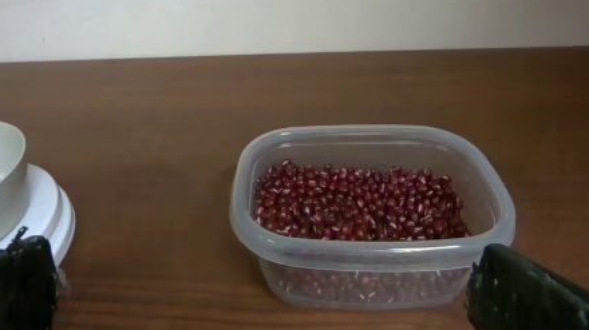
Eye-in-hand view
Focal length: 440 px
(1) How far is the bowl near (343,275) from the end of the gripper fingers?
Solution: about 0.161 metres
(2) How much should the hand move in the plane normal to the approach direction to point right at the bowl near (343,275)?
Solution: right 0.040 metres; down 0.114 metres
